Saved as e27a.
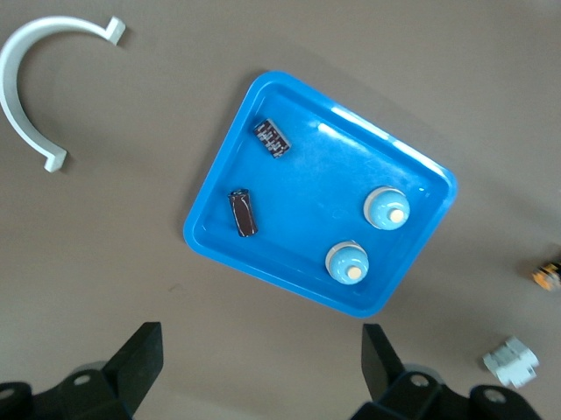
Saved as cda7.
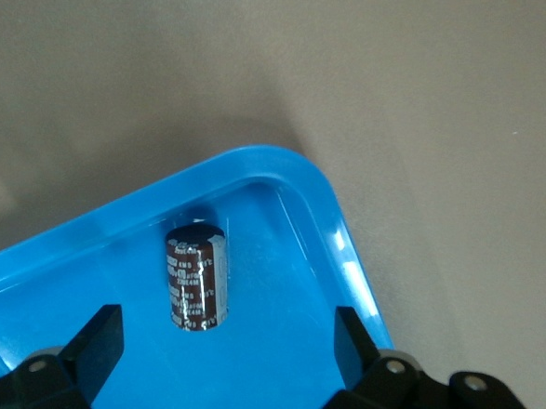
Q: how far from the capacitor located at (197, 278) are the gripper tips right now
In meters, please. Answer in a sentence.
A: The capacitor located at (197, 278) lies roughly 0.026 metres from the fingertips.
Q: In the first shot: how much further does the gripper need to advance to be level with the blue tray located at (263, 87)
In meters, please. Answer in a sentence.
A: The approach depth from the fingertips to the blue tray located at (263, 87) is about 0.265 metres.
